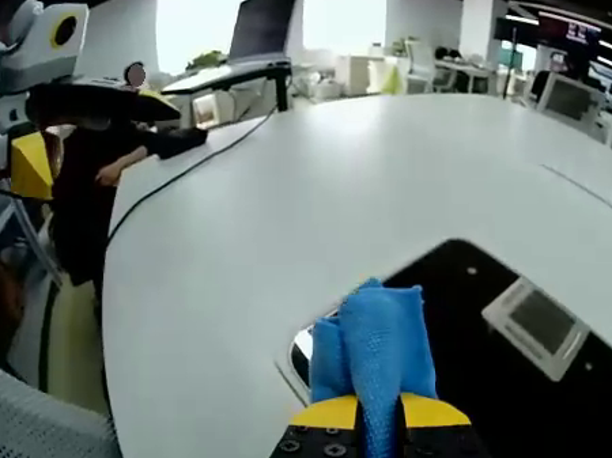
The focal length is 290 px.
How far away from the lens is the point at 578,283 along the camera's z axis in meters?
0.15

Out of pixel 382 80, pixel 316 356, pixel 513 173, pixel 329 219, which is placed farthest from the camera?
pixel 382 80

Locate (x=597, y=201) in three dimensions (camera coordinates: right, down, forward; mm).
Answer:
(394, -59, 244)

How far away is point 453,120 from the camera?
499 mm

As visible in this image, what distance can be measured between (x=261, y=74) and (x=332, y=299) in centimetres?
65.2

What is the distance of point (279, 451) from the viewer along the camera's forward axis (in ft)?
0.20

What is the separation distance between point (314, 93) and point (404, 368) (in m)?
4.84

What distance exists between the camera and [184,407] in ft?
0.42

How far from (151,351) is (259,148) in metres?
0.32

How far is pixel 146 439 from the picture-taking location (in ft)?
0.36

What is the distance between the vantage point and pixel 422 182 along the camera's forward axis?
0.28 metres

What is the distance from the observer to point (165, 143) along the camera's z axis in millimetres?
459

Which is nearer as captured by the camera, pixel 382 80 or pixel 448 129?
pixel 448 129

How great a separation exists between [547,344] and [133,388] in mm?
257

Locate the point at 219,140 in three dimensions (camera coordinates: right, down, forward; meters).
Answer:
(-0.157, -0.157, 0.479)

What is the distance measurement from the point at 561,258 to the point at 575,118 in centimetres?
197.5

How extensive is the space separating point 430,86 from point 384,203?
3.52 meters

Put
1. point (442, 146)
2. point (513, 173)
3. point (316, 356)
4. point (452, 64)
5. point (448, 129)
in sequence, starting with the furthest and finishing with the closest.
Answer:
point (452, 64), point (448, 129), point (442, 146), point (513, 173), point (316, 356)

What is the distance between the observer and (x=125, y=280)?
218mm

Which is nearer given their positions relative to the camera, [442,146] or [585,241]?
[585,241]

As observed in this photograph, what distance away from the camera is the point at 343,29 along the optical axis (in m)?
4.13

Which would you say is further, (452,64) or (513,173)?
(452,64)

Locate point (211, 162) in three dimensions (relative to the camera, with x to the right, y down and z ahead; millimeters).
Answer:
(-140, -99, 399)
